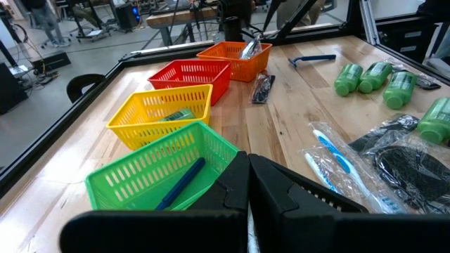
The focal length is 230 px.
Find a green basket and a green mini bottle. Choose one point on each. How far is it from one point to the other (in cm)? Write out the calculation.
Green basket: pixel (130, 185), depth ≈ 31.3 cm
Green mini bottle: pixel (346, 83), depth ≈ 44.8 cm
Gap across the image ≈ 40.6 cm
Depth gap = 44.8 − 31.3 = 13.5 cm
Straight-line distance = √(gap across the image² + depth gap²) = √(40.6² + 13.5²) = 42.8 cm
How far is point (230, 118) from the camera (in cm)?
45.1
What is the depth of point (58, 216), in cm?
30.6
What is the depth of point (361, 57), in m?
0.607
